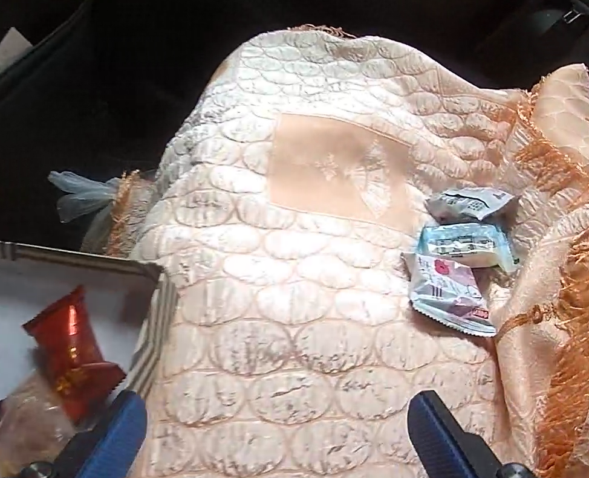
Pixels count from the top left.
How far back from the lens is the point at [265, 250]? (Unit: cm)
Depth: 24.8 centimeters.

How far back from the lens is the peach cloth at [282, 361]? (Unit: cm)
Depth: 19.6 centimeters.

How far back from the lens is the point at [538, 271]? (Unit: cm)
Depth: 22.1 centimeters.

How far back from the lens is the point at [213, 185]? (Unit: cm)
Depth: 27.5 centimeters.

